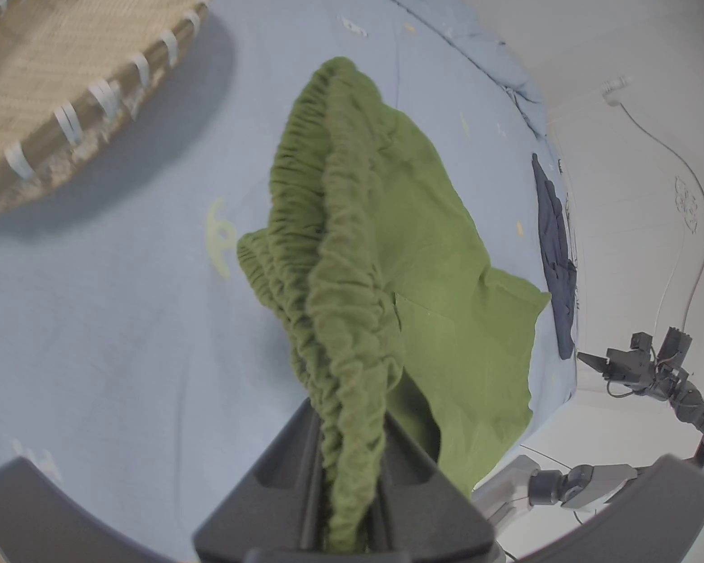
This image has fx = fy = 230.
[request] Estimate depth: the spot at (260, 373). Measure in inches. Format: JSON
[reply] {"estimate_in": 5.8}
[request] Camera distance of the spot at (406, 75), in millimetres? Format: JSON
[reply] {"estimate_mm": 264}
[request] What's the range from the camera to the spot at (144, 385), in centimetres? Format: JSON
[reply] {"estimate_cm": 10.7}
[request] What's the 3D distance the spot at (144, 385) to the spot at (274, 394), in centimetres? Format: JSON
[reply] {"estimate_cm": 8.9}
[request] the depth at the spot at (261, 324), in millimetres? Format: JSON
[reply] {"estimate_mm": 152}
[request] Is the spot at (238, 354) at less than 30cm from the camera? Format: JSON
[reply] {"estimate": true}
